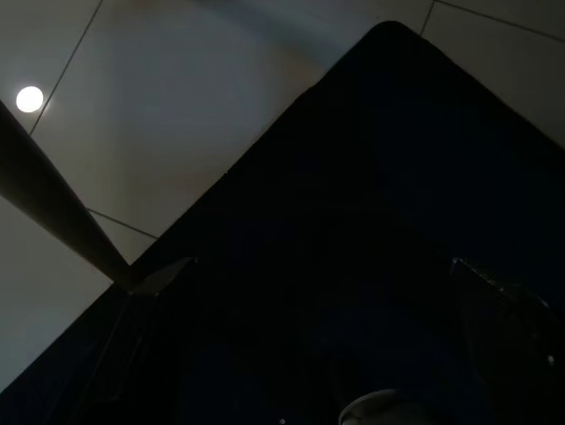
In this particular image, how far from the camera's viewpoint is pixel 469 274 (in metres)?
0.10

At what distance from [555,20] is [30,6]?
3.406 feet

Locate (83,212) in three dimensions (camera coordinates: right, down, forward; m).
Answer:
(-0.196, 0.000, 0.428)

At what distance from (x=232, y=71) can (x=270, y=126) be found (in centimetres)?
14.3

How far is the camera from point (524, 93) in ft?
2.65

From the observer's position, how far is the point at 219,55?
2.811 ft

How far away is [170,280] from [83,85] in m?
0.89

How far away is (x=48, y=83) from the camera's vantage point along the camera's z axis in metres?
0.86

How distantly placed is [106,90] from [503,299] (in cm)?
89.4

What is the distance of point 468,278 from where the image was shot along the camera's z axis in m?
0.10

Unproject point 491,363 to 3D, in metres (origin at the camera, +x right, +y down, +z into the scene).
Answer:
(0.044, 0.032, 0.089)

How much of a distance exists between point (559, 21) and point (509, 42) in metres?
0.11

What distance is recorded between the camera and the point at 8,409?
718 millimetres

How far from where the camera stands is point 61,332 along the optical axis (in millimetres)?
746

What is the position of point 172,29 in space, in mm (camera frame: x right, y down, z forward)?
(-217, -361, 866)

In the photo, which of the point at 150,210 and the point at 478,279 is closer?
the point at 478,279

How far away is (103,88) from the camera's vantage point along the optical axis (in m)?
0.85

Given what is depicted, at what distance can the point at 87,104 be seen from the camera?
0.85m

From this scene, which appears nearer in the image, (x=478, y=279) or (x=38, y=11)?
(x=478, y=279)

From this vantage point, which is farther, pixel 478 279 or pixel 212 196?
pixel 212 196

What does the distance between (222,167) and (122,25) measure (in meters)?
0.36
